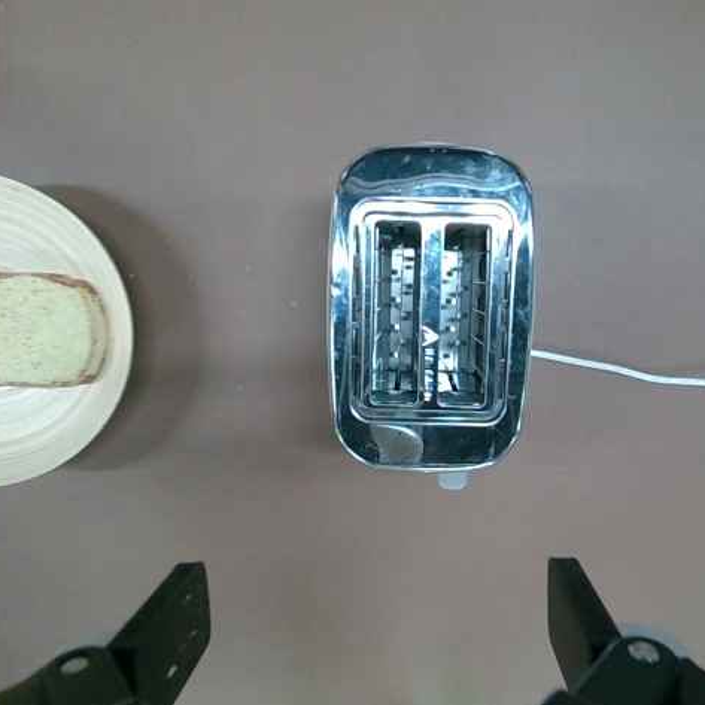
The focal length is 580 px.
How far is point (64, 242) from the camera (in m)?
0.575
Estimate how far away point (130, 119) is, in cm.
58.7
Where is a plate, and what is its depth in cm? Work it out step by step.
Location: (0, 435)
Edges: (34, 190), (34, 476)
Apparent size = 476 - 190 = 286 px
Real size ≈ 29.3 cm
Depth = focal length * real size / apparent size = 580 * 29.3 / 286 = 59.4 cm
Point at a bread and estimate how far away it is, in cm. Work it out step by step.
Location: (27, 328)
Edges: (28, 273), (28, 386)
Apparent size = 386 - 273 = 113 px
Real size ≈ 11.6 cm
Depth = focal length * real size / apparent size = 580 * 11.6 / 113 = 59.5 cm
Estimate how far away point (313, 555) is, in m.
0.654
